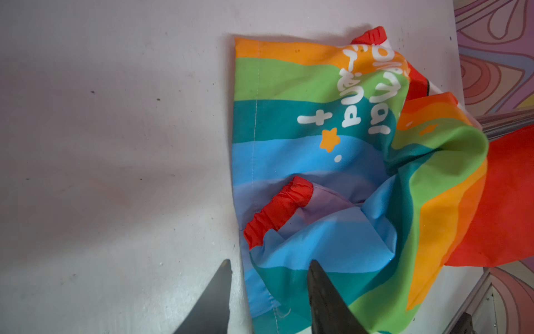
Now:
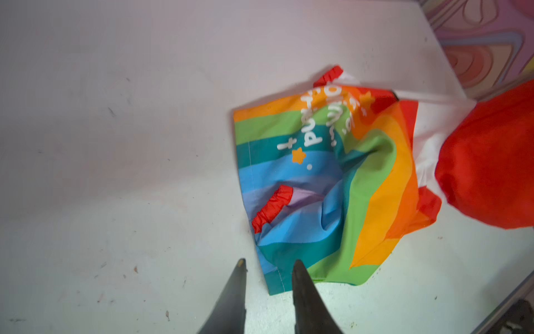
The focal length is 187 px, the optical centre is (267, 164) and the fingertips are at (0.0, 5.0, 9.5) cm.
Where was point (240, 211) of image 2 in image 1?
[226, 211]
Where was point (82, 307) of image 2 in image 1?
out of view
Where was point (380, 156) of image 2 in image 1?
[459, 156]
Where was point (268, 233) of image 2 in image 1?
[279, 249]
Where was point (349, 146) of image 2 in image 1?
[398, 137]
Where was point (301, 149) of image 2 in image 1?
[336, 131]
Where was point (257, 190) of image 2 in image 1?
[257, 182]
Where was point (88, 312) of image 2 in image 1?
out of view
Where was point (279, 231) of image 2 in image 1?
[301, 248]
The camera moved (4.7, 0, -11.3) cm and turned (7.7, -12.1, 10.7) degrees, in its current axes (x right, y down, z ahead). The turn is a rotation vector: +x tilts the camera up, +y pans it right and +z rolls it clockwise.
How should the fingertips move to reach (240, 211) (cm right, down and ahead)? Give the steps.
In image 1: (226, 211)
Lens distortion: small
With the camera's turn undone = (226, 211) rotated by (-7.7, 12.1, -10.7) degrees = (277, 241)
Shift in x = 277 - 240 = 37 px
Pixels from centre = 277 - 267 = 10 px
Depth = (focal length * move right - pixels from centre * move ahead) / shift = (187 * 4.7 - 10 * (-11.3)) / 37 = (878.9 - (-113)) / 37 = 991.9 / 37 = 26.8 cm
Right of the camera ≈ -3.8 cm
Down from the camera ≈ 6.3 cm
Offset = (right, down, depth) - fingertips = (-3.8, 6.3, 26.8) - (0.0, 5.0, 9.5) = (-3.8, 1.3, 17.3) cm
Is that point where the fingertips would close? no
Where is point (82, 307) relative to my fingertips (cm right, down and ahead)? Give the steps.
In image 1: out of view, so can't triangulate
Depth by eye ≈ 20.1 cm
Right of the camera ≈ -19.9 cm
Down from the camera ≈ 14.5 cm
Offset = (right, down, depth) - fingertips = (-19.9, 14.5, 20.1) - (0.0, 5.0, 9.5) = (-19.9, 9.5, 10.6) cm
Is that point where the fingertips would close? no
